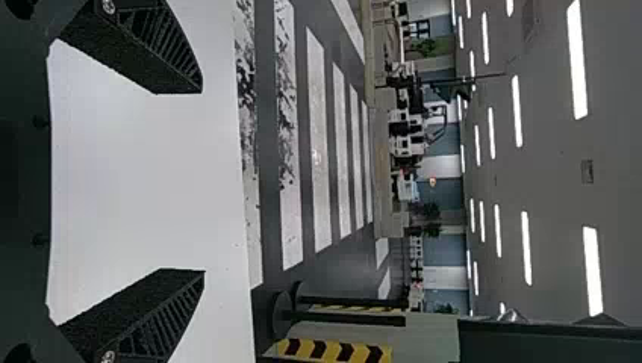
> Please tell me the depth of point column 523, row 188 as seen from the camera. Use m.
5.751 m
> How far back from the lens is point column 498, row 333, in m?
1.338 m
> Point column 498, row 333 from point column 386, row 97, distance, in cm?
572.0 cm
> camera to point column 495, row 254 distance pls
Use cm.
817.2 cm
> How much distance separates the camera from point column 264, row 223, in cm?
223.8 cm
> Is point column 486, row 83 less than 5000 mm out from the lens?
No
